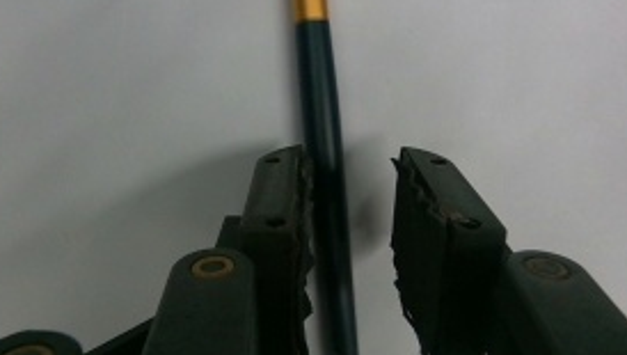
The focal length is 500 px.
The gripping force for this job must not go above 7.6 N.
Q1. Point <458, 150> to point <426, 198>, how far in mm? Number only.
A1. 40

Q2. Taking depth into account, what's the distance between the pencil near <323, 140> and point <449, 28> in mm? Number only.
A2. 42

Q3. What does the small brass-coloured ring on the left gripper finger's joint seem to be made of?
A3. Metal

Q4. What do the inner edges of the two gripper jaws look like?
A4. They look rough and ragged.

Q5. how far is it point <225, 209> to point <323, 191>
Measure in mm. Number only.
A5. 25

Q6. Report the depth value at point <145, 51>. Measure in mm. Number only.
A6. 103

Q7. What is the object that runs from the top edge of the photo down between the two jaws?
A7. It is a slim, dark, pen- or pencil-like stick with a gold-coloured section at the top.

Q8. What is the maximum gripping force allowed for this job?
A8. 7.6 N

